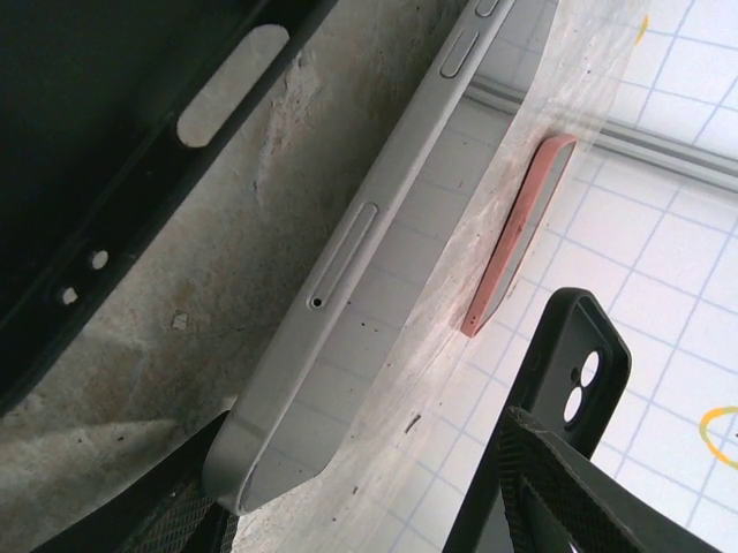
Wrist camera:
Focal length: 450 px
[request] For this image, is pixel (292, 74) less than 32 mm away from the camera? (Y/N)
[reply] N.
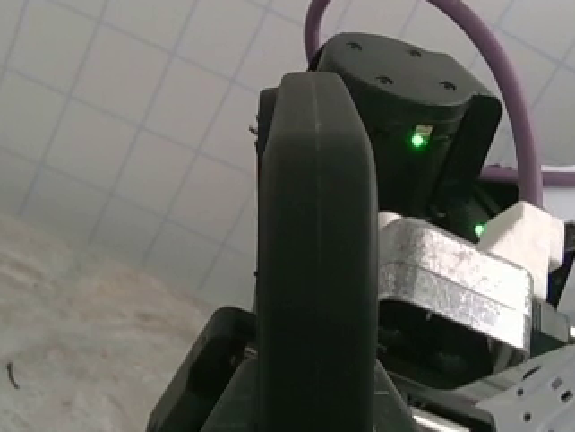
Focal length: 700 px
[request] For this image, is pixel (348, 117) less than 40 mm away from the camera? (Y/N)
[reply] N.
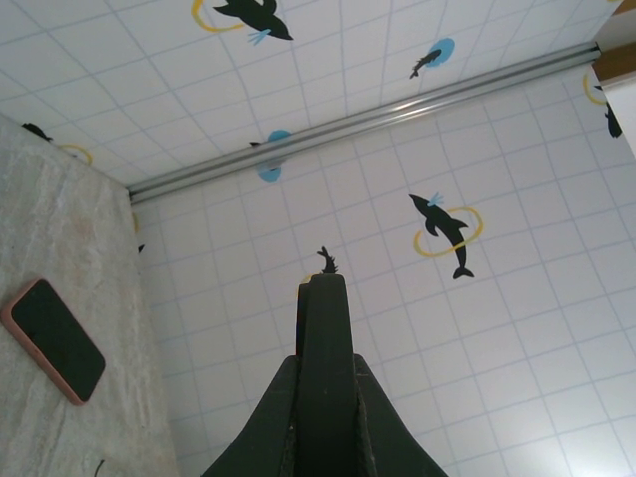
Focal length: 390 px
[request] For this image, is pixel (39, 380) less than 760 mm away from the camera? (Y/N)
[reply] Y.
